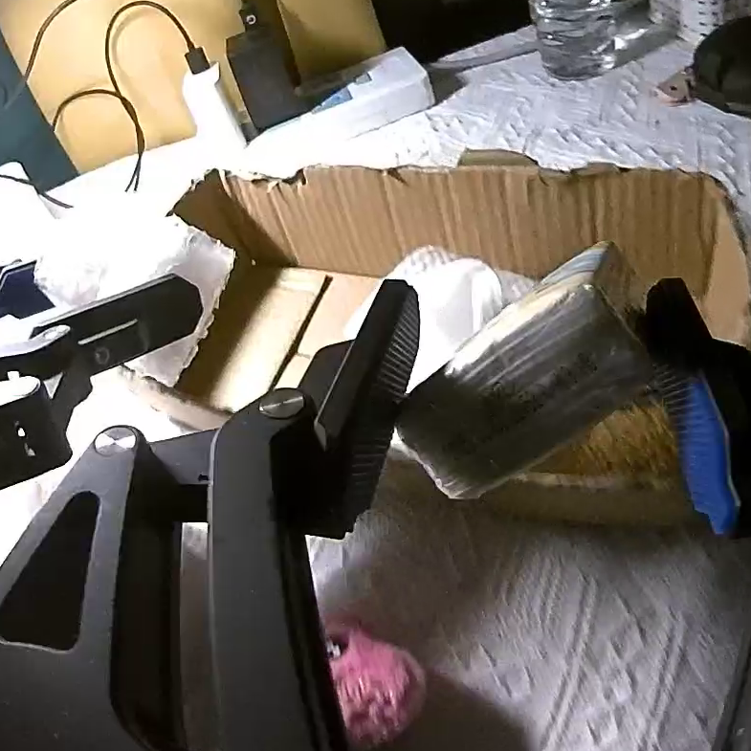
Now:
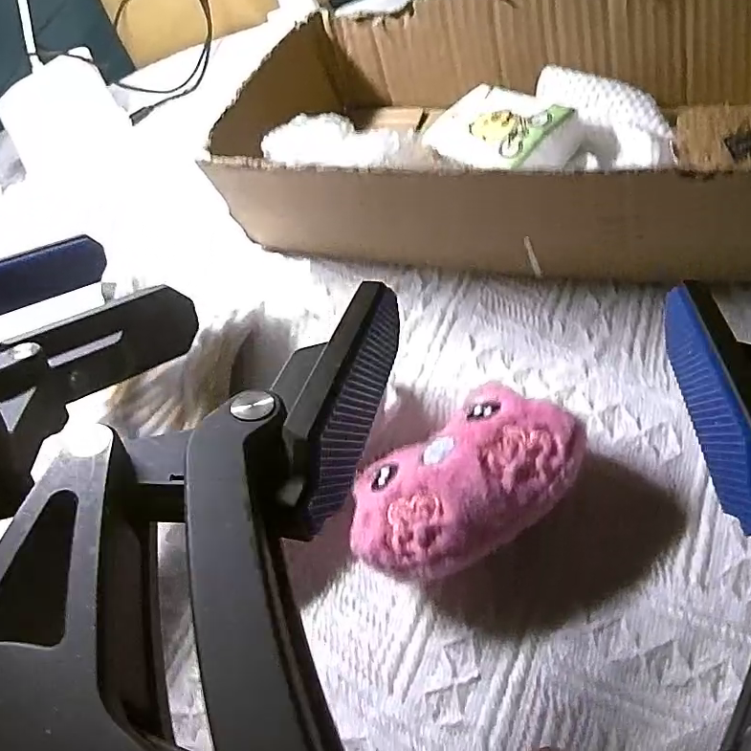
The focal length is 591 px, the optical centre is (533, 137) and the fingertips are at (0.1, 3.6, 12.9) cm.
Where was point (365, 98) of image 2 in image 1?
[272, 254]
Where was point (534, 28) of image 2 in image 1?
[428, 205]
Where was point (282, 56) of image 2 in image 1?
[187, 209]
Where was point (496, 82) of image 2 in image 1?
[392, 255]
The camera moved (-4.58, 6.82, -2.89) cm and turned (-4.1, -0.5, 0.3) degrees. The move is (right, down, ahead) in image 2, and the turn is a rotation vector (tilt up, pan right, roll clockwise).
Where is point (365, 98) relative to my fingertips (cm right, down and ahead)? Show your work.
In image 1: (272, 254)
Lens distortion: too large to triangulate
Depth ≈ 33.9 cm
Right of the camera ≈ -9.9 cm
Down from the camera ≈ -2.3 cm
From the fingertips = (right, down, depth) - fingertips = (-9.9, -2.3, 33.9) - (0.1, 3.6, 12.9) = (-10.0, -5.9, 21.0) cm
Would the fingertips close on that exact spot? no
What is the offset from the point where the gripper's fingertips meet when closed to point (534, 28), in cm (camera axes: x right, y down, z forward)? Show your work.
In image 1: (428, 205)
Lens distortion: small
Corrected for the turn = (428, 205) rotated by (4.1, 0.5, -0.3) degrees = (434, 163)
Disparity in y = 163 - 28 = 135 px
Pixels from centre = 163 - 137 = 26 px
Depth = (focal length * move down - pixels from centre * move ahead) / disparity = (591 * 6.82 - 26 * (-2.89)) / 135 = (4030.62 - (-75.14)) / 135 = 4105.76 / 135 = 30.4 cm
Right of the camera = (x - centre x) * depth / focal length = (534 - 533) * 30.4 / 591 = 0.1 cm
Down from the camera = (y - centre y) * depth / focal length = (28 - 137) * 30.4 / 591 = -5.6 cm
From the fingertips = (right, down, depth) - fingertips = (0.1, -5.6, 30.4) - (0.1, 3.6, 12.9) = (0.0, -9.2, 17.5) cm
Would the fingertips close on that exact spot? no
